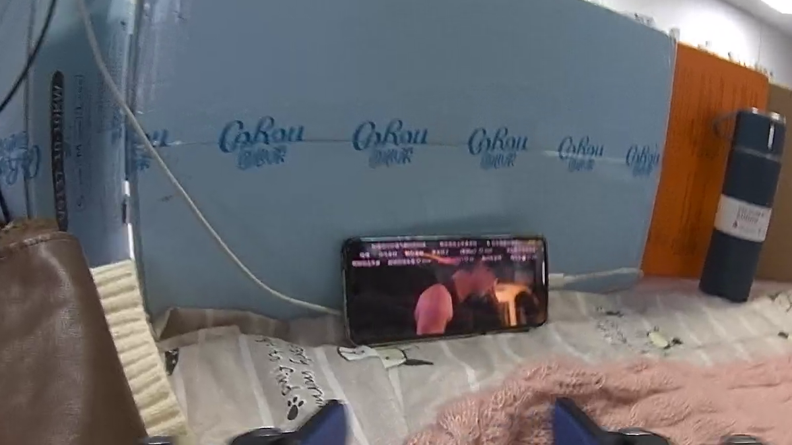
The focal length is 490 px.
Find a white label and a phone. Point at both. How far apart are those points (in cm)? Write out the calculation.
White label: pixel (740, 220), depth ≈ 48.7 cm
Phone: pixel (407, 289), depth ≈ 34.6 cm
Difference in the image plane ≈ 36.6 cm
Depth difference = 48.7 - 34.6 = 14.1 cm
Total distance = sqrt(difference in the image plane^2 + depth difference^2) = sqrt(36.6^2 + 14.1^2) = 39.2 cm
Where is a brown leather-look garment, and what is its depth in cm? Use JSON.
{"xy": [51, 384], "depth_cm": 14.6}
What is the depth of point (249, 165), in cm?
28.5
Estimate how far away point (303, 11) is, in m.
0.263
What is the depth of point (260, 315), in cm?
32.1
